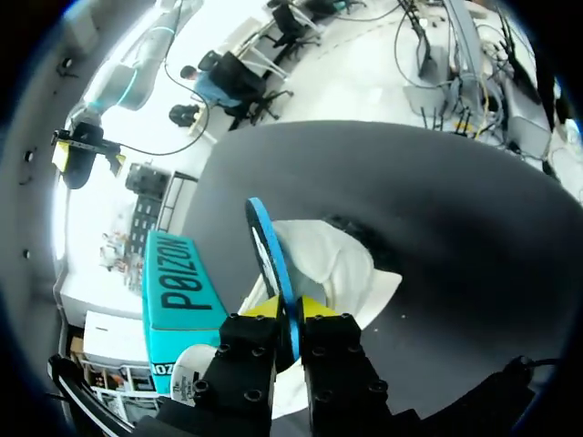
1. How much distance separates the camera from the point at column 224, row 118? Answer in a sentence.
The camera sees the point at column 224, row 118 at a depth of 2530 mm.
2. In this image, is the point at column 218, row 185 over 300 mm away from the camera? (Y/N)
Y
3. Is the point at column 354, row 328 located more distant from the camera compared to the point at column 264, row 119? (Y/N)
N
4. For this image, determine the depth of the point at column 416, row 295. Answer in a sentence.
The scene depth at the point at column 416, row 295 is 136 mm.
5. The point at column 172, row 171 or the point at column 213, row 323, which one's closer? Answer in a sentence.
Of the point at column 213, row 323 and the point at column 172, row 171, the lower depth value goes to the point at column 213, row 323.
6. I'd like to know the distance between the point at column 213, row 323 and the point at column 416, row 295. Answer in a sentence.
A straight line from the point at column 213, row 323 to the point at column 416, row 295 would be 321 mm long.
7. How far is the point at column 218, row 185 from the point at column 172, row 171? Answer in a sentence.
The actual distance between the point at column 218, row 185 and the point at column 172, row 171 is close to 2243 mm.
